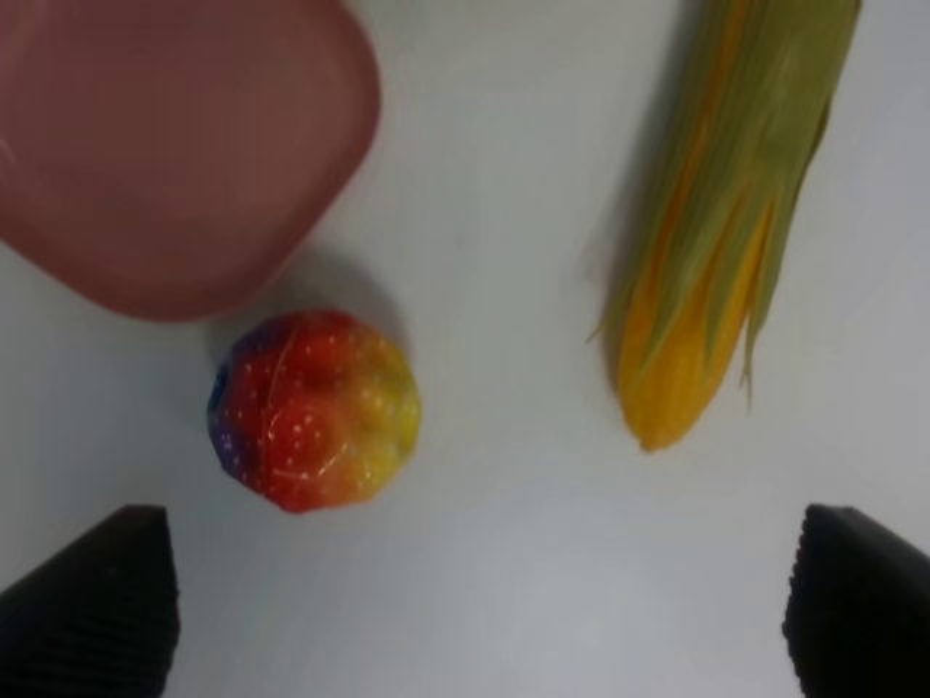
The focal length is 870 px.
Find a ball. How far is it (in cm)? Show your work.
Pixel: (313, 409)
Edges: (230, 356), (403, 466)
Size in the image = sqrt((403 - 230)^2 + (466 - 356)^2) = 205 px
Real size: about 6.3 cm
Depth = focal length * real size / size in the image = 870 * 6.3 / 205 = 26.7 cm
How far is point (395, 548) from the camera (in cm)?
29.9
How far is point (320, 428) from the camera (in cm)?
25.4
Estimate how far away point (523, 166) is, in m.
0.279
